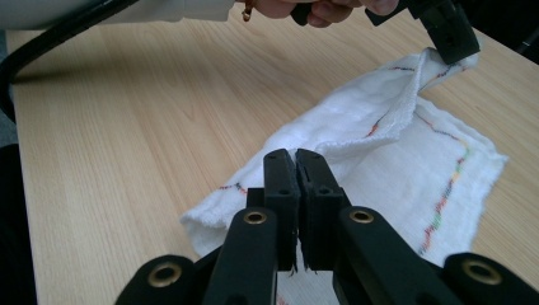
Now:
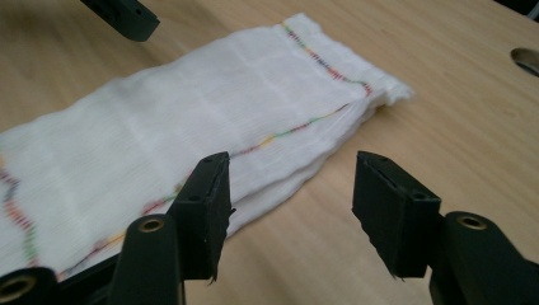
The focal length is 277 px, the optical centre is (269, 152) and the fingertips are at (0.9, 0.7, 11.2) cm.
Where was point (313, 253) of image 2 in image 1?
out of view
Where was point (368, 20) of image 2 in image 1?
[464, 96]
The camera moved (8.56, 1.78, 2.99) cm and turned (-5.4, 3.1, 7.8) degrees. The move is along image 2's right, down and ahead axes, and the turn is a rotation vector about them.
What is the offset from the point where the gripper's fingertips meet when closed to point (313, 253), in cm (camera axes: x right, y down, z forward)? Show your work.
In image 1: out of view, so can't triangulate
Depth by eye ≈ 15.3 cm
Right of the camera = (x - centre x) · depth / focal length = (313 - 269) · 15.3 / 277 = 2.4 cm
Down from the camera = (y - centre y) · depth / focal length = (253 - 152) · 15.3 / 277 = 5.6 cm
From the fingertips = (right, down, depth) - fingertips = (2.4, 5.6, 15.3) - (0.9, 0.7, 11.2) = (1.5, 4.9, 4.1) cm
Between the fingers? no
